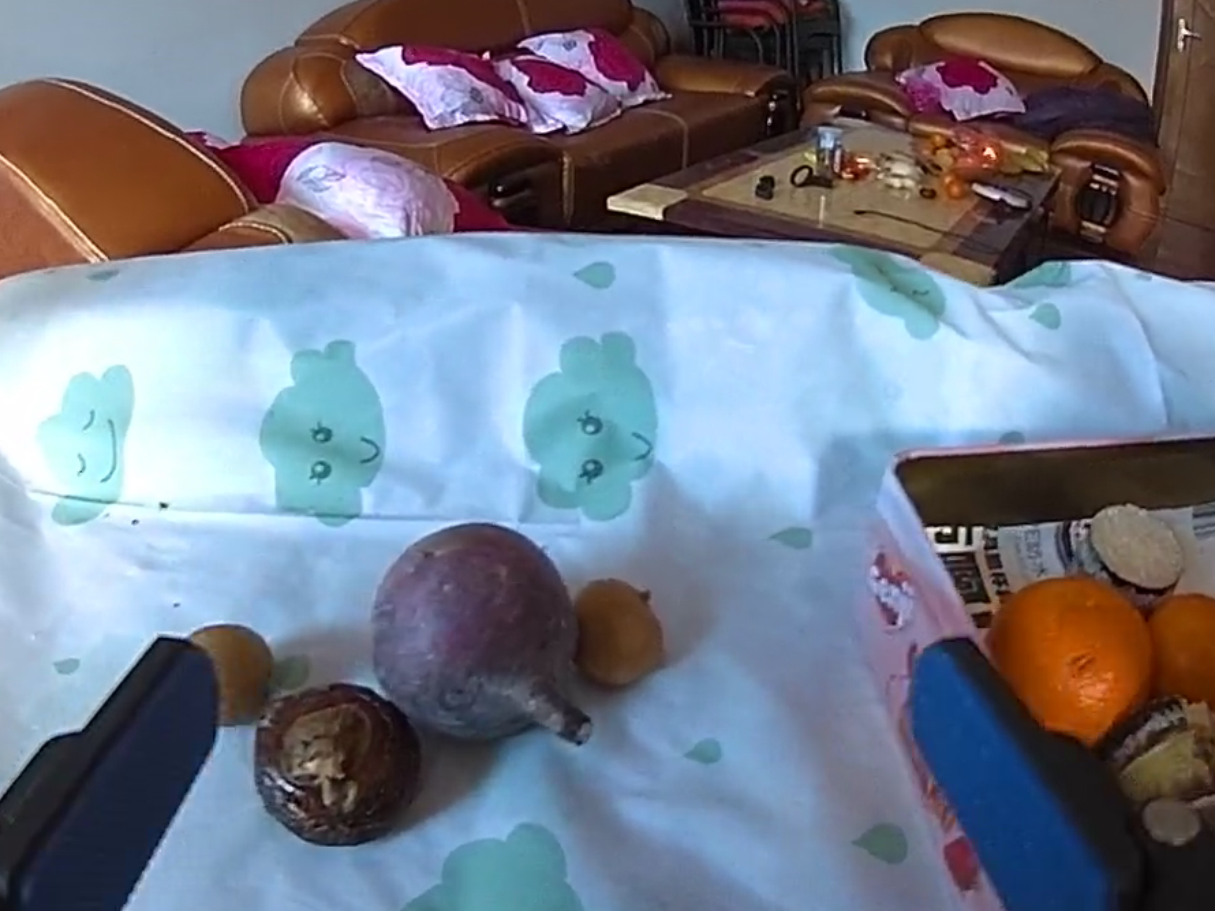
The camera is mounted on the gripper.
What camera-frame translation would place the large purple fruit at pixel x=473, y=631 exactly where the brown cracked fruit at pixel x=336, y=761 is (left/right, up/down, forward/back)? Use inches.
=> left by 1, down by 1, back by 0
From what you can see, is the large purple fruit at pixel x=473, y=631 too wide to fit between fingers opened to 0.84 in? Write 1 for yes and 0 for no.
=> 1
